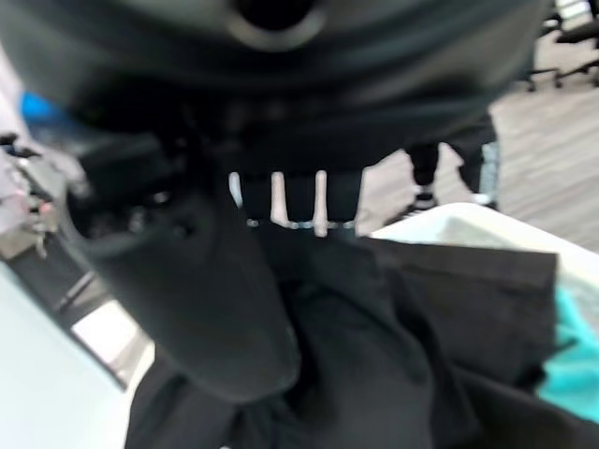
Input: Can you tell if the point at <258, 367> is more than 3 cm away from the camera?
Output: yes
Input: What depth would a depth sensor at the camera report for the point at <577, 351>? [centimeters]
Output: 12.5 cm
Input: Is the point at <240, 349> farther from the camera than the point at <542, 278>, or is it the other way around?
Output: the point at <542, 278>
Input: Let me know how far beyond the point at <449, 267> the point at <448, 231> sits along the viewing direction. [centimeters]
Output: 15.3 cm
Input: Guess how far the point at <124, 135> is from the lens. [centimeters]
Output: 4.9 cm
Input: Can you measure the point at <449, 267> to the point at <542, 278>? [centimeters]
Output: 3.8 cm
